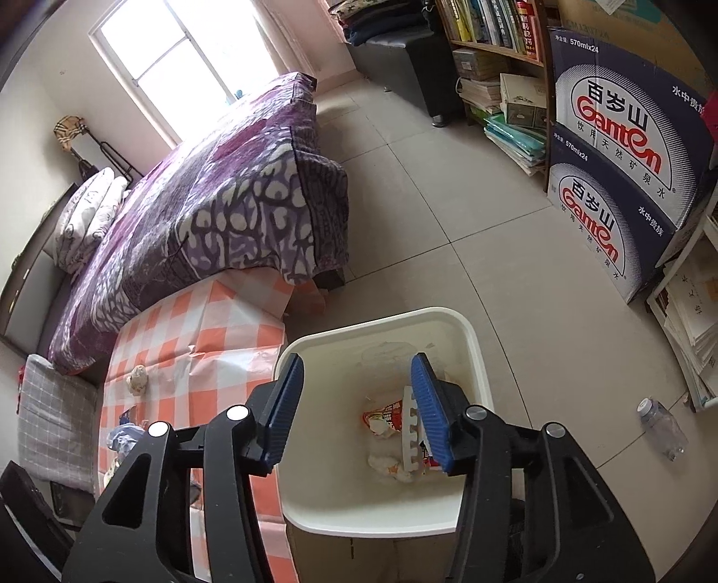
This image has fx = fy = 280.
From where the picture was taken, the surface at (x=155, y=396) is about 14.6 inches away.
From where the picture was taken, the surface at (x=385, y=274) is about 26.1 inches away.
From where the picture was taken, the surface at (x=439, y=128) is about 37.0 inches away.
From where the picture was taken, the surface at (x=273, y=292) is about 21.0 inches away.
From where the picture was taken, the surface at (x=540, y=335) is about 17.9 inches away.
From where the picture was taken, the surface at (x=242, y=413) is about 2.9 inches away.
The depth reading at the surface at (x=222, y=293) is 17.6 inches.
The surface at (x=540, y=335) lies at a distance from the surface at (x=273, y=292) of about 21.2 inches.
